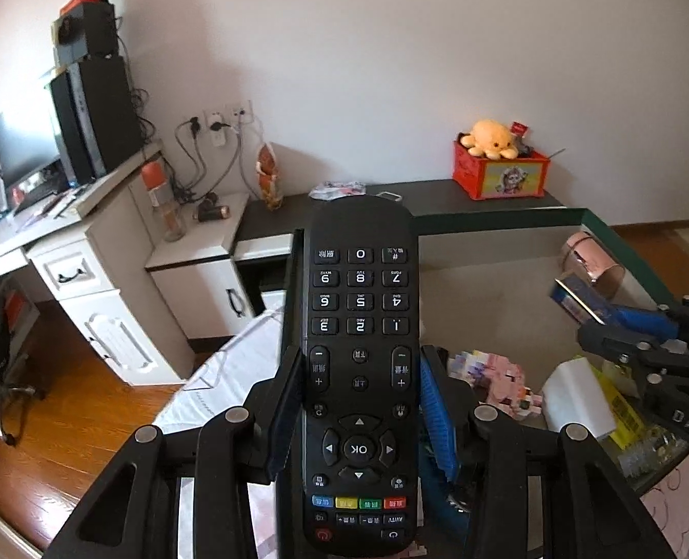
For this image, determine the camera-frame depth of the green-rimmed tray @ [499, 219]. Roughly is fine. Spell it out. Twenty-four centimetres
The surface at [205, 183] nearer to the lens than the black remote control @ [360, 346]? No
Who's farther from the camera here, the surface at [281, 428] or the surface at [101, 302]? The surface at [101, 302]
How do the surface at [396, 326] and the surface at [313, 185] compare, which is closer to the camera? The surface at [396, 326]
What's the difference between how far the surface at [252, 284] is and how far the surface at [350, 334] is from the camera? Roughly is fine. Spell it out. Eighty-five centimetres
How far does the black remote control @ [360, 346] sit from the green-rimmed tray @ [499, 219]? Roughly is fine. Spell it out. Nineteen centimetres
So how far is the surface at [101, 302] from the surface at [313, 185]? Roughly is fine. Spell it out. Eighty-three centimetres
